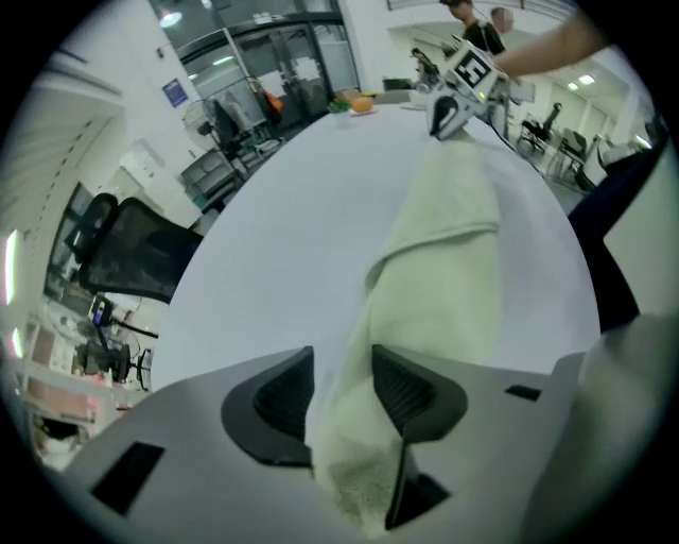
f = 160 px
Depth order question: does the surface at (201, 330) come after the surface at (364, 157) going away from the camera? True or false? false
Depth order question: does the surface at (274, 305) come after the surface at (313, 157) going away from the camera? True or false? false
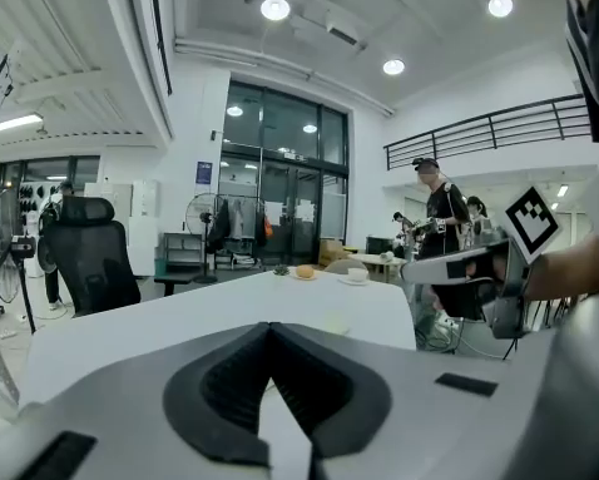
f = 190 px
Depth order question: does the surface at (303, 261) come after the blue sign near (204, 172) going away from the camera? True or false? true
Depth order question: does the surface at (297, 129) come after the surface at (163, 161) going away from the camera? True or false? true
